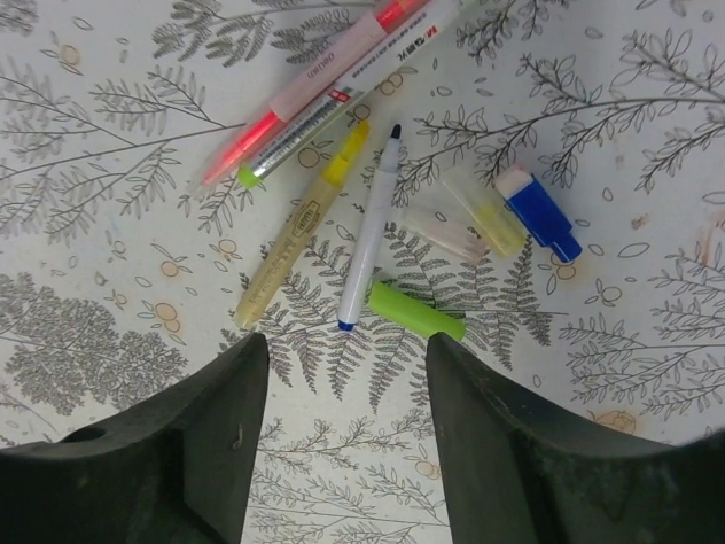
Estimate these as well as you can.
Q: Which side edge of the image does the dark blue cap located at (531,203) fail to be nearer to than the lime green cap located at (396,307), right or left?
A: Left.
Q: Turn the picture upside down. Is the white pen located at (386,175) now to the right or left of the dark blue cap located at (531,203)?
A: Right.
